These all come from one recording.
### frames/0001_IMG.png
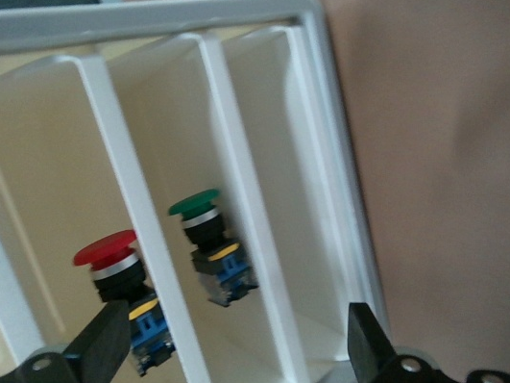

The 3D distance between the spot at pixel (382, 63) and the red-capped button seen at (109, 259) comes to 8.0 in.
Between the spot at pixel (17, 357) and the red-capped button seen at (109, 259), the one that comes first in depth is the spot at pixel (17, 357).
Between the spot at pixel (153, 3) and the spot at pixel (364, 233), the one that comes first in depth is the spot at pixel (153, 3).
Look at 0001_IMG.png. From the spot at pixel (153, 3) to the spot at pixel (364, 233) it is 8.2 in.
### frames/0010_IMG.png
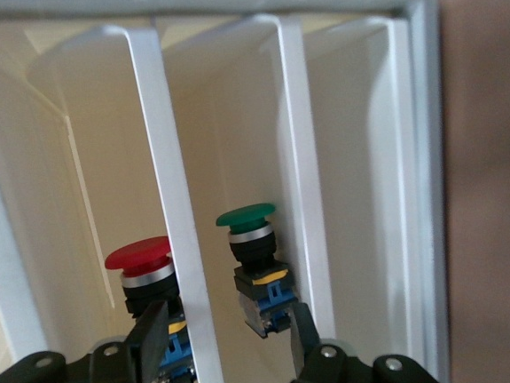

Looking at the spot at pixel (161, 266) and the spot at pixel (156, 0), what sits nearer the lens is the spot at pixel (156, 0).
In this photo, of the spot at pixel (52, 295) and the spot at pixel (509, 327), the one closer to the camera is the spot at pixel (52, 295).
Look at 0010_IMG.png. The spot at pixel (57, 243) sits 7.8 in from the camera.
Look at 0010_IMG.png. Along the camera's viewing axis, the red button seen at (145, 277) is 6.7 in out.
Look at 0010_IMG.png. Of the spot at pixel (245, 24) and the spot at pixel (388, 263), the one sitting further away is the spot at pixel (388, 263).
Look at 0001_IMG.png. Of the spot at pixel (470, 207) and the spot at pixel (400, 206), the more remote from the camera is the spot at pixel (400, 206).
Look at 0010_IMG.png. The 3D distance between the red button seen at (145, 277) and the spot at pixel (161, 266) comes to 0.4 in.
